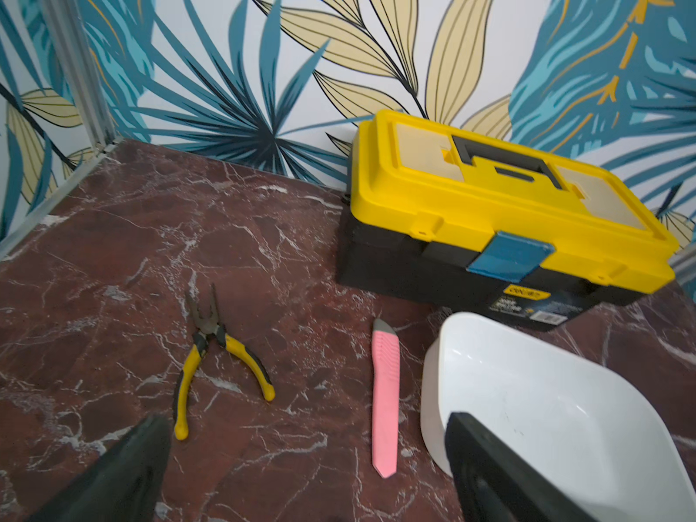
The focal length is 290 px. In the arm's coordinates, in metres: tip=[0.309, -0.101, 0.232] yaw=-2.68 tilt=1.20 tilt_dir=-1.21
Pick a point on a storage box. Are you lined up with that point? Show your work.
Storage box: pixel (544, 397)
Spot straight below the gripper: (246, 495)
Offset right in the picture ~ 0.356 m
Offset up in the picture ~ 0.094 m
Picture right, in the arm's axes = (cos(yaw), sin(yaw)) = (cos(-2.68), sin(-2.68)) = (-0.895, -0.445)
Picture up, in the arm's axes = (-sin(yaw), cos(yaw)) = (0.445, -0.895)
Move = offset right * picture right + offset up * picture up = 0.356 * (-0.895, -0.445) + 0.094 * (0.445, -0.895) = (-0.277, -0.243) m
New position = tip + move = (0.309, -0.101) + (-0.277, -0.243) = (0.032, -0.344) m
Distance to move = sqrt((-0.277)**2 + (-0.243)**2) = 0.368 m
Lined up (within 0.02 m)? 0.368 >= 0.02, so no
